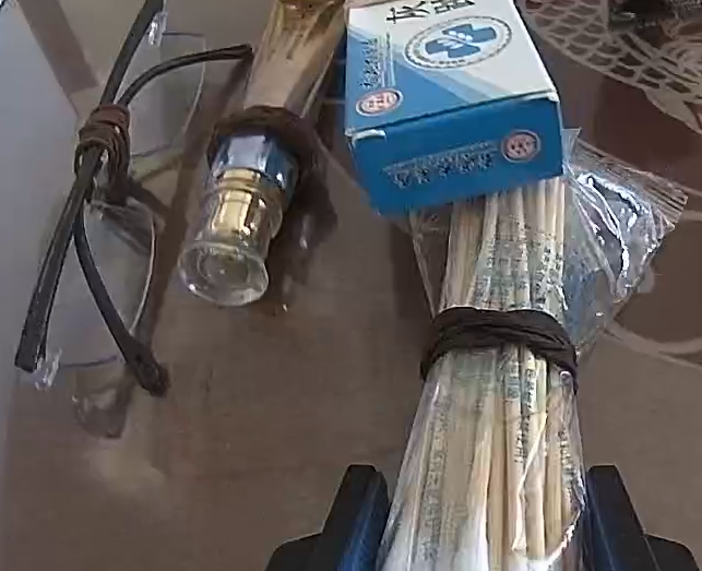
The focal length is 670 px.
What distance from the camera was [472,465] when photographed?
0.334ft

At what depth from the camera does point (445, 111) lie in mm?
122

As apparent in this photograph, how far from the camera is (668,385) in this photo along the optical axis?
5.23 inches

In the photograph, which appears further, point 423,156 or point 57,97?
point 57,97

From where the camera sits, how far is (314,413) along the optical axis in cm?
14.5

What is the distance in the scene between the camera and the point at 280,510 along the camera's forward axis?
134mm

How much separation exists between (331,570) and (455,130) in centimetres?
8.1

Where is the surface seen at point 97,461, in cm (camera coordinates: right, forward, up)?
(-6.1, 14.8, -4.0)

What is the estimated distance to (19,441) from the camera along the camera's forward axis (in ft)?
0.508

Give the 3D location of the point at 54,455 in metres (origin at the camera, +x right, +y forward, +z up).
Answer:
(-0.074, 0.151, -0.040)

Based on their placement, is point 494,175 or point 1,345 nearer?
point 494,175

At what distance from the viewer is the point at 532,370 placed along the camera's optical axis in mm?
112

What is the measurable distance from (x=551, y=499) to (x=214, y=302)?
0.099 meters

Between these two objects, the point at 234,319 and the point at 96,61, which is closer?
the point at 234,319

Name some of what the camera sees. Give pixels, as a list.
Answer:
- brown band (498, 341)
- small glass bottle (247, 204)

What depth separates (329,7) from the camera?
217 millimetres

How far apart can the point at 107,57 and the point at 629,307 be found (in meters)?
0.207

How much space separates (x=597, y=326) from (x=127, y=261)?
4.85 inches
